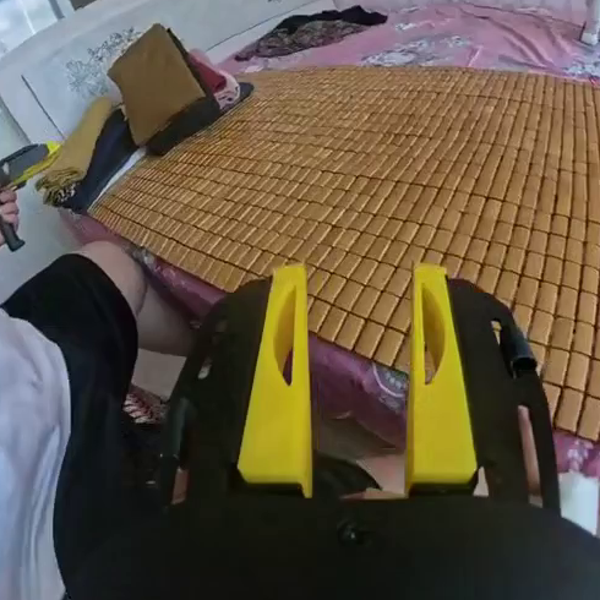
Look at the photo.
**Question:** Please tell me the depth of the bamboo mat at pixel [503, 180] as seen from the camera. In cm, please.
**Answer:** 41.0 cm

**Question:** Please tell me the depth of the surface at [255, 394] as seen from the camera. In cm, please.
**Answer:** 7.8 cm

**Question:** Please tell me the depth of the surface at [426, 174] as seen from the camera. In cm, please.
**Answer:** 46.8 cm

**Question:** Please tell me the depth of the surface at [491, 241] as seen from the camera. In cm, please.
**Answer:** 36.0 cm

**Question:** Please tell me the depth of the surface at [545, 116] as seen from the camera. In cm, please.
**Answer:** 47.0 cm

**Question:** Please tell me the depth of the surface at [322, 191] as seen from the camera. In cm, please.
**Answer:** 51.7 cm

